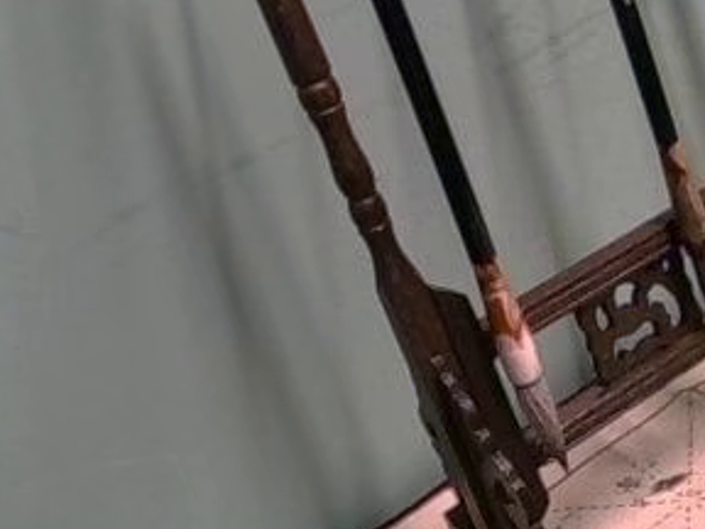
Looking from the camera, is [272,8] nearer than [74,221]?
Yes

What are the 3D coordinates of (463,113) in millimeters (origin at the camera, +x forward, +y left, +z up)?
(373, -43, 59)

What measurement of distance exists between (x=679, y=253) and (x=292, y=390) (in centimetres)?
15.2

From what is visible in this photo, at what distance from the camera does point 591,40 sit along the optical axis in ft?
1.25

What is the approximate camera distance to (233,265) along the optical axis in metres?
0.36

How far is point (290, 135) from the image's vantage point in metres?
0.36

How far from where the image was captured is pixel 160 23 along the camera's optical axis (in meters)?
0.34

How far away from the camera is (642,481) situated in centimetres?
32.7

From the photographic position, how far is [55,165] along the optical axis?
0.34 metres

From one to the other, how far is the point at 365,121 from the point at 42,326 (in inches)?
5.47

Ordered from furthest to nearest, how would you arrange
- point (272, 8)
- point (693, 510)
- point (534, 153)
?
point (534, 153) > point (693, 510) > point (272, 8)

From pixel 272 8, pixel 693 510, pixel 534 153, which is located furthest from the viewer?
pixel 534 153

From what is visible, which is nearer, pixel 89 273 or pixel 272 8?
pixel 272 8

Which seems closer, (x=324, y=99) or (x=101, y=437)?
(x=324, y=99)

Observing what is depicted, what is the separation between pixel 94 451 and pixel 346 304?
107 millimetres

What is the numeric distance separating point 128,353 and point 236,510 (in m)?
0.07

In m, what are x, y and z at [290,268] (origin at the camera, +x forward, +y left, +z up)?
(0.367, 0.024, -0.001)

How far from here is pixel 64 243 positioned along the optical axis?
0.34 metres

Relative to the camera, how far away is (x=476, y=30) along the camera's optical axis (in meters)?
0.37

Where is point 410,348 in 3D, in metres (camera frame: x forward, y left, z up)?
(0.262, -0.015, -0.022)

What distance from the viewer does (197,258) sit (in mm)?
357

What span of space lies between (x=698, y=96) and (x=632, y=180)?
44 mm

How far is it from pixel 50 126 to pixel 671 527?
24.4cm
